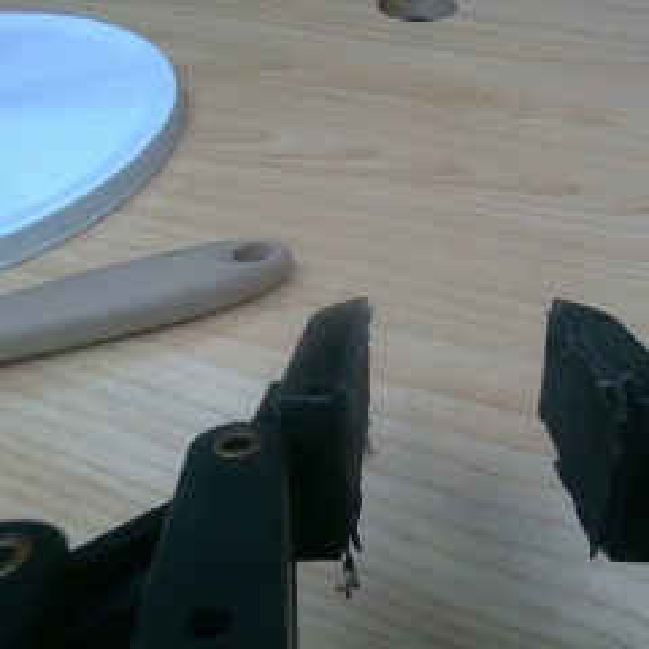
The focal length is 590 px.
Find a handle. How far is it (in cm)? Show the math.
Position in the image: (163, 290)
Opposite edges: (48, 284), (64, 347)
Apparent span = √((64 − 48)² + (347 − 284)²) = 65 px
Real span ≈ 1.9 cm
Distance from the camera = focal length × real span / apparent span = 590 × 1.9 / 65 = 17.2 cm
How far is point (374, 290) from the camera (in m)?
0.200
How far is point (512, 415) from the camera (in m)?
0.168
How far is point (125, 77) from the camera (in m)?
0.271
